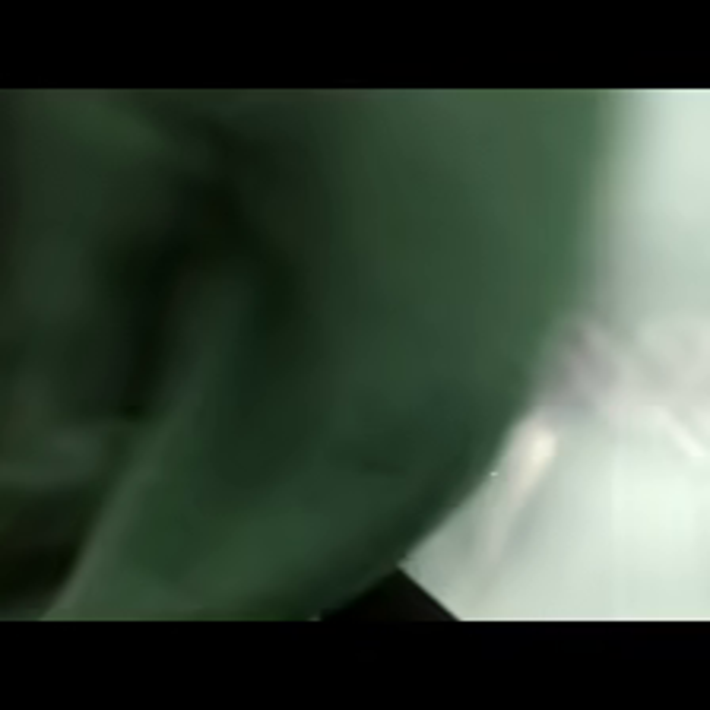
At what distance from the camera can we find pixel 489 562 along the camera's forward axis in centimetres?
19.5

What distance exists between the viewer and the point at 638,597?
170mm

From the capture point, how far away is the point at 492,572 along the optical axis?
19.6 cm

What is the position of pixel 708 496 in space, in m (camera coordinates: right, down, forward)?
(0.080, 0.020, 0.146)

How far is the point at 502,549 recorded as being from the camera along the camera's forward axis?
0.623 feet

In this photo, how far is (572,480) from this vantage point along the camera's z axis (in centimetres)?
16.5

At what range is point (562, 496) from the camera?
16.9cm

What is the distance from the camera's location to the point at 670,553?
158 millimetres

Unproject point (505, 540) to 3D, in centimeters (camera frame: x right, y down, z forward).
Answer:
(5.1, 3.8, 18.8)

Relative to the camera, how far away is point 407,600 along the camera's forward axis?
13.9cm

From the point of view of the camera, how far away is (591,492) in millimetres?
164
